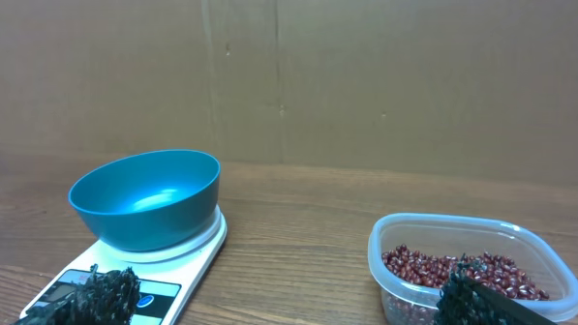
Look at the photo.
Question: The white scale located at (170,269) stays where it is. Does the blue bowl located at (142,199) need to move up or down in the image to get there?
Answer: Down

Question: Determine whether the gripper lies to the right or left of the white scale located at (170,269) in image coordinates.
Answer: Right

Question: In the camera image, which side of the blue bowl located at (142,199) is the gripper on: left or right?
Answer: Right

